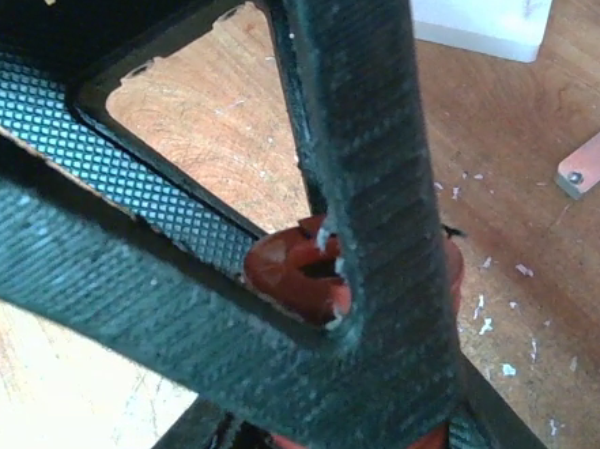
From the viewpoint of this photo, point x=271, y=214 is 28.6 cm away.
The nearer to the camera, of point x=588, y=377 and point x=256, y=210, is point x=588, y=377.
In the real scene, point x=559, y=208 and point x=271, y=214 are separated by 15.1 cm, point to point.
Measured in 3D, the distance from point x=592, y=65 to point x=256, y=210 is 21.8 cm.
